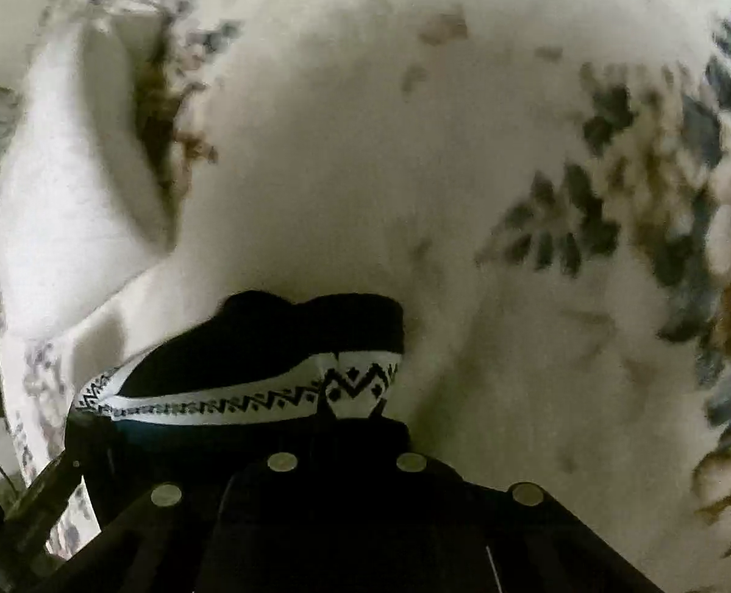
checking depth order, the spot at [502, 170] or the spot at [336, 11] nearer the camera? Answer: The spot at [502, 170].
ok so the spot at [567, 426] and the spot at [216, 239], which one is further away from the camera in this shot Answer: The spot at [216, 239].
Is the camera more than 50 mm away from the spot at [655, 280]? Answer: Yes.
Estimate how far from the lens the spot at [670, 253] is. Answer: 105 mm.
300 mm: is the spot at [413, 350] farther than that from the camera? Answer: No.
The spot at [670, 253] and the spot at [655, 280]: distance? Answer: 13 mm.
